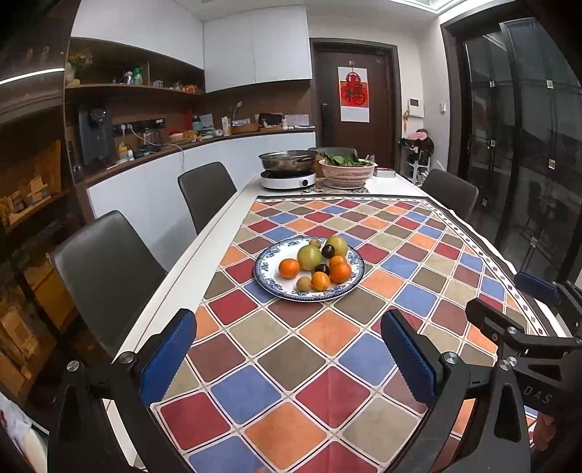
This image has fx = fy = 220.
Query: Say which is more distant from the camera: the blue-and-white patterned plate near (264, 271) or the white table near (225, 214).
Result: the white table
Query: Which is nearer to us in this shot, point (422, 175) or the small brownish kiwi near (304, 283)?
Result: the small brownish kiwi near (304, 283)
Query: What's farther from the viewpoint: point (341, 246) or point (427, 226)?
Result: point (427, 226)
